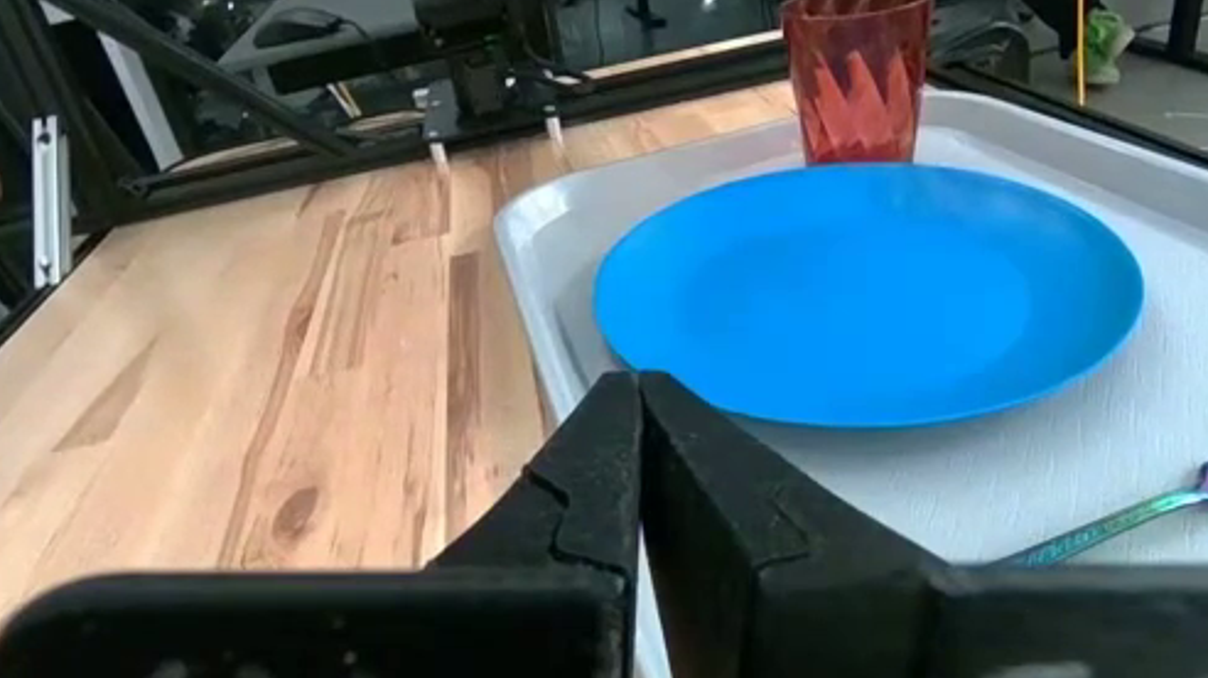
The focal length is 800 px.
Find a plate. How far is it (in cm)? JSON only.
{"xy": [855, 293], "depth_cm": 40.1}
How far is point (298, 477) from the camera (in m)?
0.36
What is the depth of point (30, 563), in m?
0.34
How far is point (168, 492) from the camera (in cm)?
36.6
